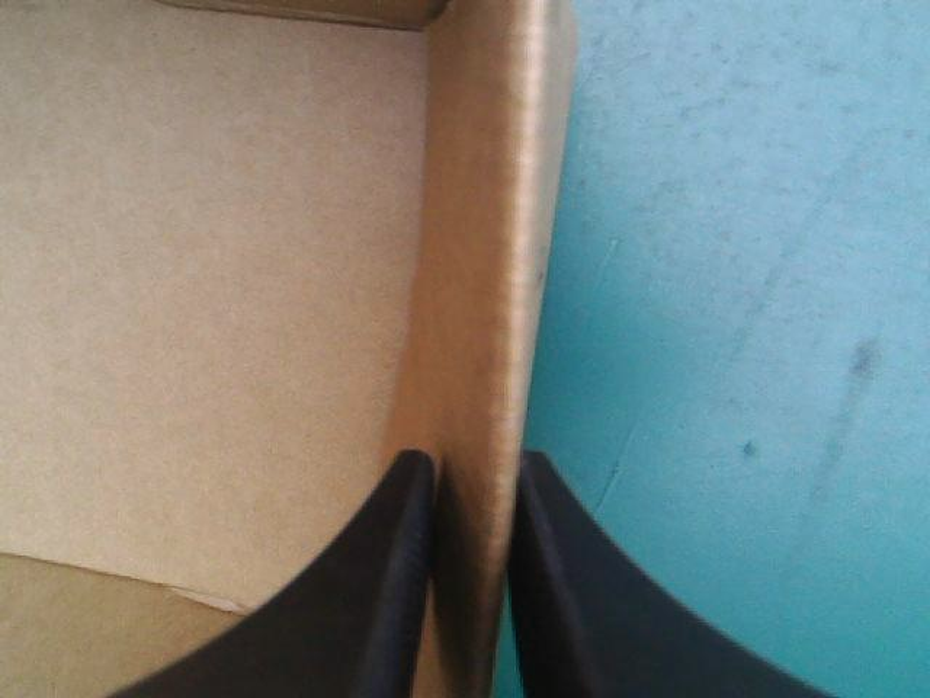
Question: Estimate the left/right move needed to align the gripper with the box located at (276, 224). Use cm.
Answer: Roughly 5.3cm to the left.

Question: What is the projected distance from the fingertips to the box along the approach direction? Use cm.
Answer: Approx. 9.1cm.

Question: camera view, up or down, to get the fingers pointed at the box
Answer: Up, in the image.

